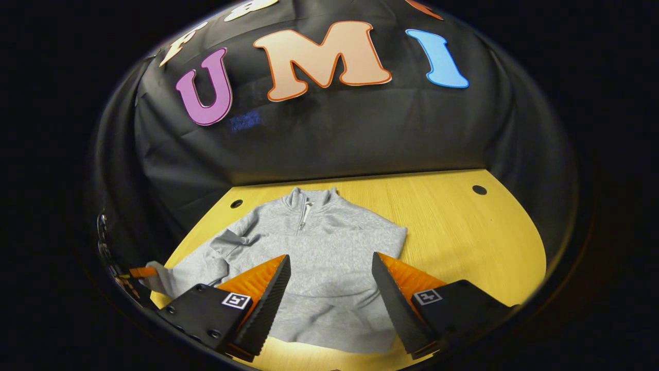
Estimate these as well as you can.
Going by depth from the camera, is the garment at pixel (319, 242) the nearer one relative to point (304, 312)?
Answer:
No.
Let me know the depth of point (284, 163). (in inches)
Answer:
22.1
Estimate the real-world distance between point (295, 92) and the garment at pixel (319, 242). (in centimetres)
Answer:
45.9
